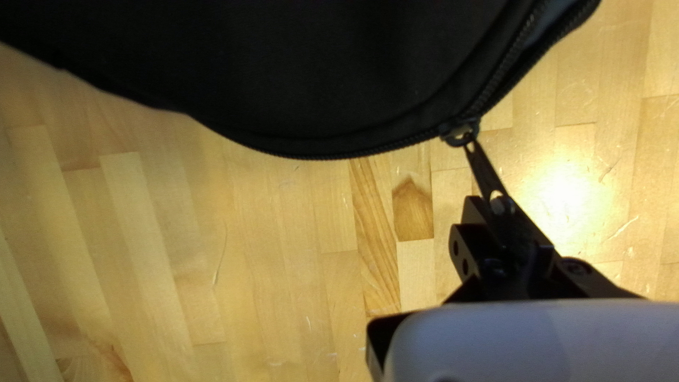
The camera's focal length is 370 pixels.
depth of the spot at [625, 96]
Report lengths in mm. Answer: 245 mm
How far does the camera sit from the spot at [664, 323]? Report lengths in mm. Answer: 73 mm
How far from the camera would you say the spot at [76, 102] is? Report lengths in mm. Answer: 250 mm
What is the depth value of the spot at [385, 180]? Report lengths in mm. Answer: 263 mm
